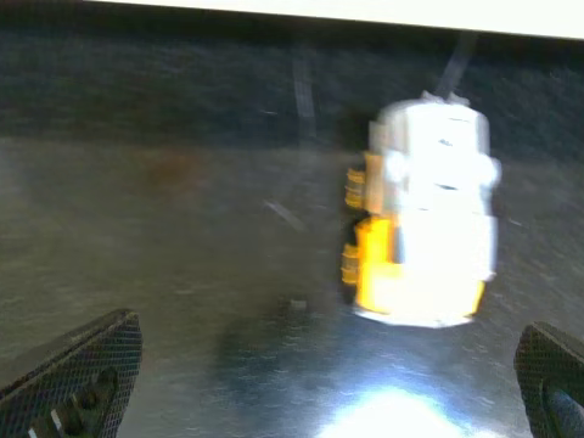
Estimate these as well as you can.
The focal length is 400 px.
The point at (505, 380) lies at roughly 8.5 in from the camera.
The point at (397, 223) lies at roughly 6.6 in from the camera.
The point at (464, 405) lies at roughly 8.3 in from the camera.
The point at (7, 392) lies at roughly 2.6 in from the camera.
The point at (116, 217) lies at roughly 9.0 in from the camera.
The point at (507, 408) lies at roughly 8.3 in from the camera.
distance from the point at (7, 392) to the point at (505, 380) is roughly 9.1 in
